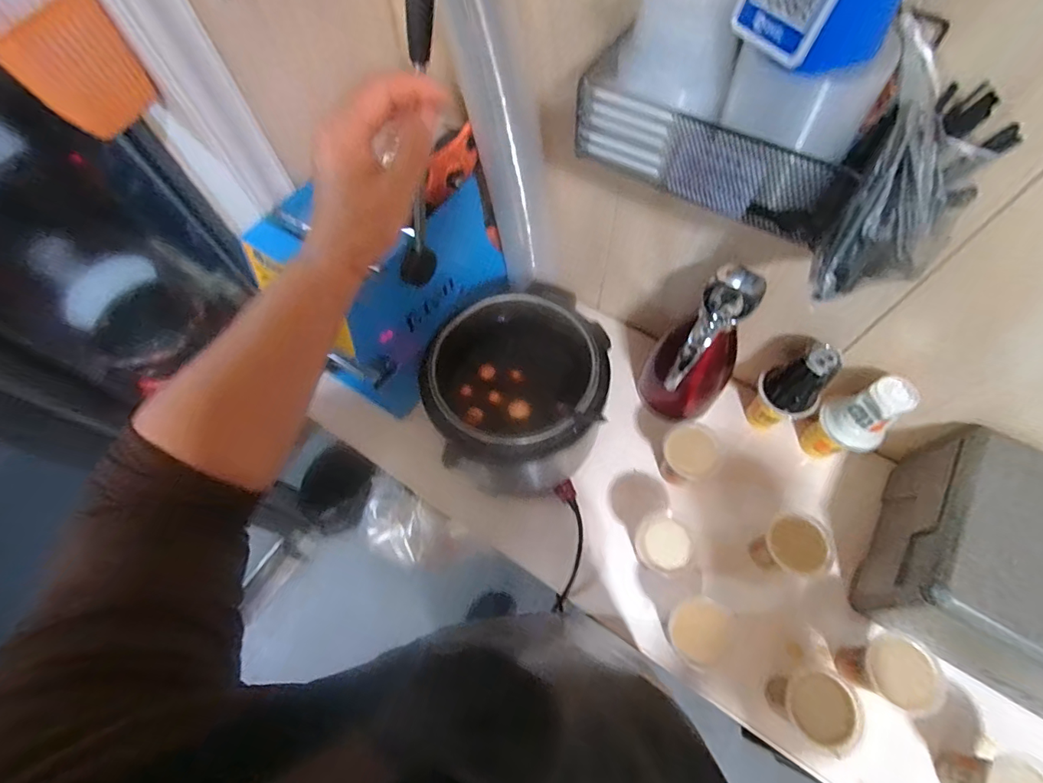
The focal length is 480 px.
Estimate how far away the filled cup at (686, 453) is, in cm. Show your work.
Endpoints: (660, 453), (720, 453)
Actual size ≈ 9.7 cm
Size in pixels = 720 - 660 = 60 px
Distance = focal length * actual size / size in pixels = 480 * 9.7 / 60 = 77.6 cm
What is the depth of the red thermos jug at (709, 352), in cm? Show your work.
Endpoints: (755, 271), (658, 416)
Actual size ≈ 27.3 cm
Size in pixels = sqrt((755 - 658)^2 + (416 - 271)^2) = 174 px
Distance = focal length * actual size / size in pixels = 480 * 27.3 / 174 = 75.3 cm
